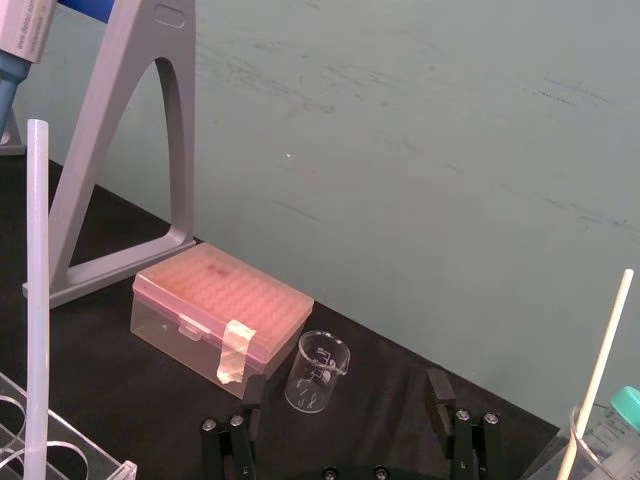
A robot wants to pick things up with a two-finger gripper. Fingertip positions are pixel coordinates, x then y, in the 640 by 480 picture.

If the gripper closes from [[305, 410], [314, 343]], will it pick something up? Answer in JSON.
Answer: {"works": true}

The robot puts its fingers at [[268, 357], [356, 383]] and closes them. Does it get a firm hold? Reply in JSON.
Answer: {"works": false, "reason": "blocked"}

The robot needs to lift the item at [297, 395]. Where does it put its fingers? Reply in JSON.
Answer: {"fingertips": [[296, 415], [354, 366]]}

